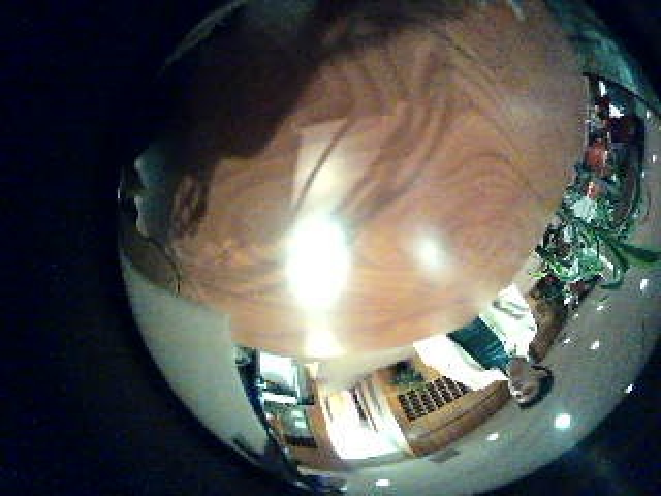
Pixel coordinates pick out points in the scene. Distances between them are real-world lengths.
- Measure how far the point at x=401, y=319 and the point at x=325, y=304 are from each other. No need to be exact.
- About 8 cm apart.
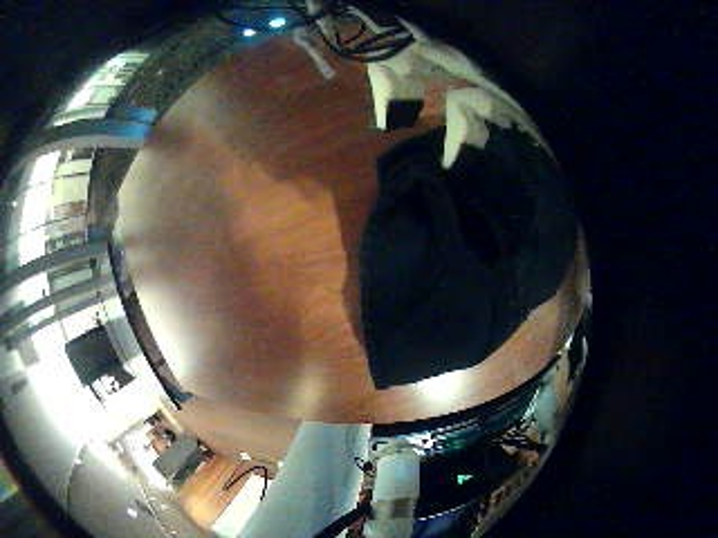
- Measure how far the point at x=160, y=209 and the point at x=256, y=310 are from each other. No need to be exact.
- About 24 cm apart.
